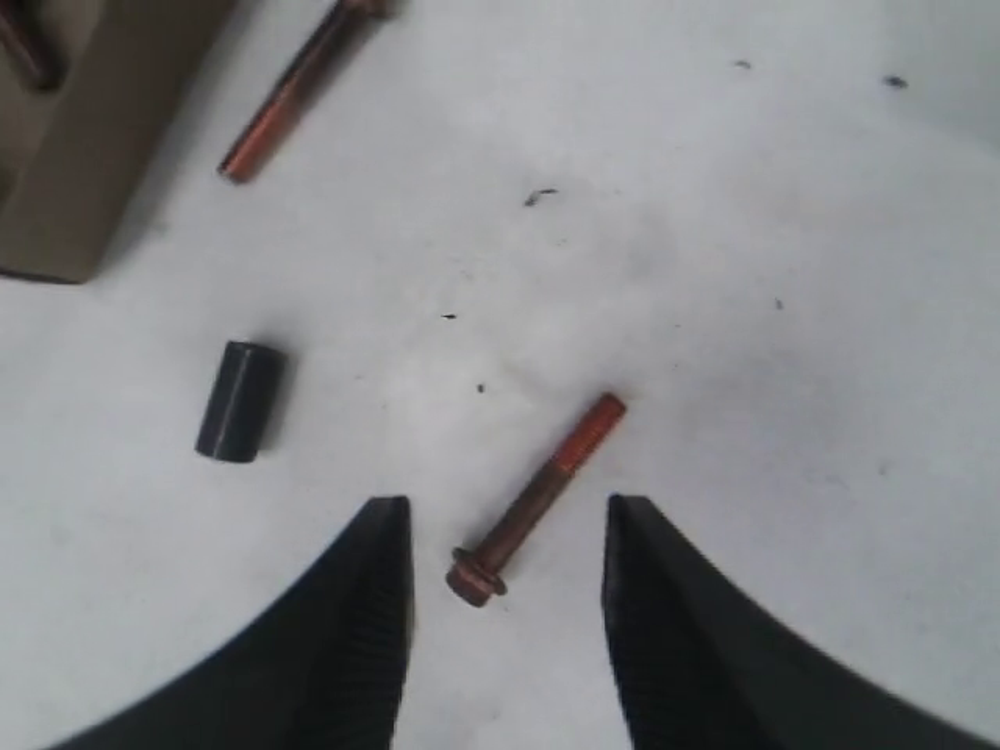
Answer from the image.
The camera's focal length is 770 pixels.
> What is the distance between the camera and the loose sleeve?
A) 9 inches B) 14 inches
A
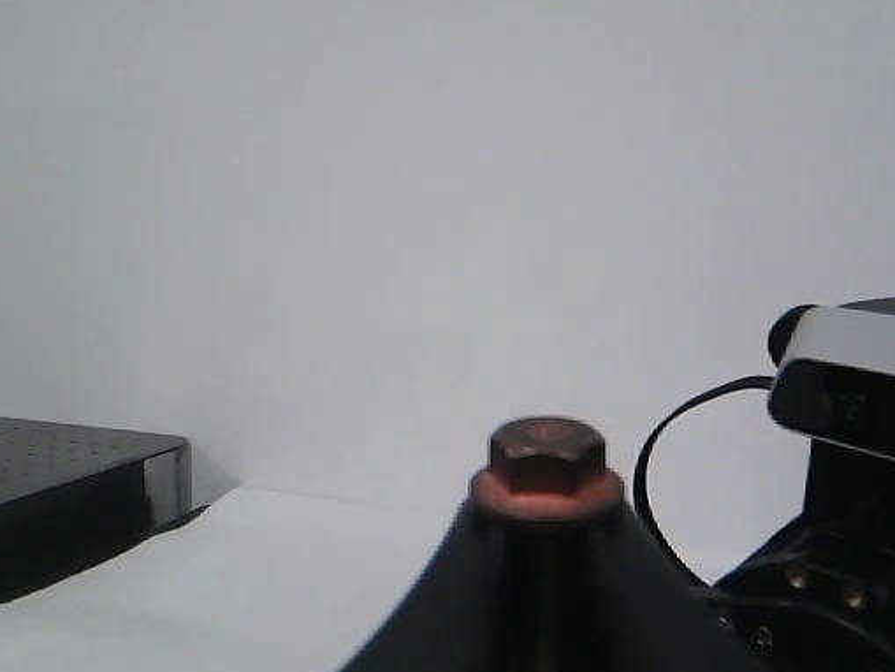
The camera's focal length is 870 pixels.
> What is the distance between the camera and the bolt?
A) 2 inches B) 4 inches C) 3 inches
B
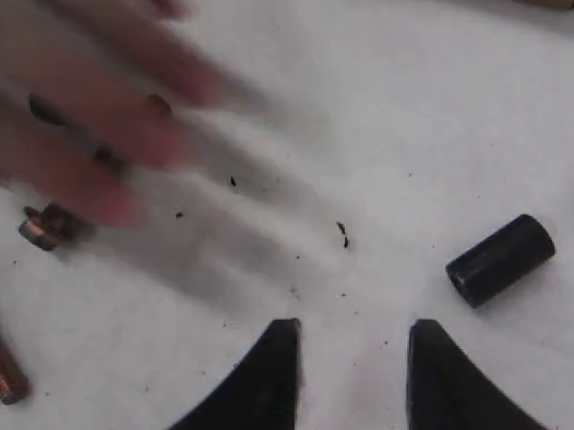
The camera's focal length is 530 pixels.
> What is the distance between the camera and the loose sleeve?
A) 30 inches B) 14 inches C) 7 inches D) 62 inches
C
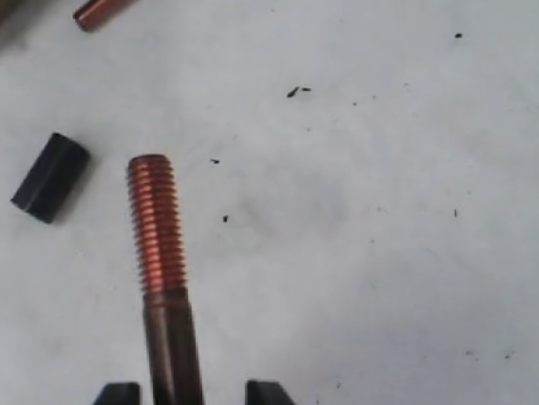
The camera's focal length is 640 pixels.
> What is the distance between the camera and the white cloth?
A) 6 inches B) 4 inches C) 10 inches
C
